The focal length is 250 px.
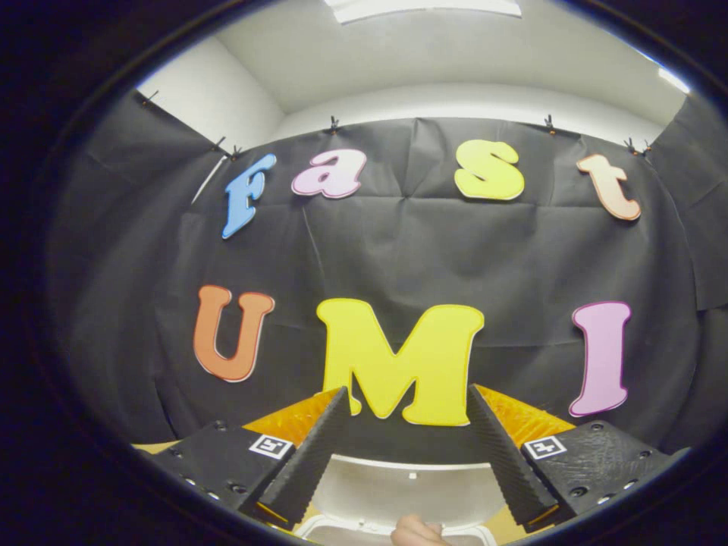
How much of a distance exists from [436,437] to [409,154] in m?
0.802

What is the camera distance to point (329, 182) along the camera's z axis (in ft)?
2.107

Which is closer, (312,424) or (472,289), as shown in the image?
(312,424)

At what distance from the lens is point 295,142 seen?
76.0 centimetres

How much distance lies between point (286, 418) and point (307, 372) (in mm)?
423

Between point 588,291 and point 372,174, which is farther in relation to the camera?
point 372,174

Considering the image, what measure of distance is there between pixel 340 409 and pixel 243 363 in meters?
0.517

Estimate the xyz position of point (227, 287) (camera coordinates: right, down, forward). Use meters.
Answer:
(-0.392, 0.042, 0.611)

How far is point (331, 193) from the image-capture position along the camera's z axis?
0.624 metres

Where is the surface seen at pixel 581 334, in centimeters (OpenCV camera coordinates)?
(43.1, 14.3, 32.7)

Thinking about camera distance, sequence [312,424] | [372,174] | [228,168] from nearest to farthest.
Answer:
[312,424]
[372,174]
[228,168]

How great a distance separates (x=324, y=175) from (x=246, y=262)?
0.355m

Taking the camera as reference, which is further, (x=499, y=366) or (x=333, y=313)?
(x=333, y=313)

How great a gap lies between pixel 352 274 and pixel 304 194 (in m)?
0.322

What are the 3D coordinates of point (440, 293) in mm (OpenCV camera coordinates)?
(152, 45, 463)

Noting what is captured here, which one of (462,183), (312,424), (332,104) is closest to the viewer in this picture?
(312,424)

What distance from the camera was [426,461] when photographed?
34.4cm

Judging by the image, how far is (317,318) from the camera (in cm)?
51.7

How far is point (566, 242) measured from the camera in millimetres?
406

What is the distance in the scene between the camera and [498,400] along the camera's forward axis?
0.104 metres

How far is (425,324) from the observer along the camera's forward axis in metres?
0.448

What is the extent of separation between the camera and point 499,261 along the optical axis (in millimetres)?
452
